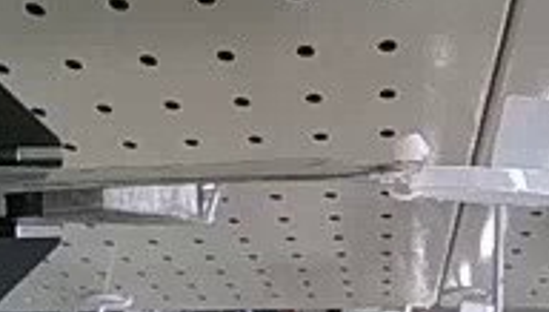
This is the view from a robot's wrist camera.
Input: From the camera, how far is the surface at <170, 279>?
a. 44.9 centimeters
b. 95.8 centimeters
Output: a
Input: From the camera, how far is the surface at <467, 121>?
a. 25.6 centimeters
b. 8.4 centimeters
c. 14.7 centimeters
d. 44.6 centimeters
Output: a
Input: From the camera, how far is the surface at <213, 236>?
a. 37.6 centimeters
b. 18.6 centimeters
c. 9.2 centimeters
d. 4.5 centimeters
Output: a
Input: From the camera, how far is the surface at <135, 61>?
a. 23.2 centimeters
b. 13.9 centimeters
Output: a
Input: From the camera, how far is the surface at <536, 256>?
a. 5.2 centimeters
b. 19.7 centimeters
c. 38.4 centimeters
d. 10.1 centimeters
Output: c
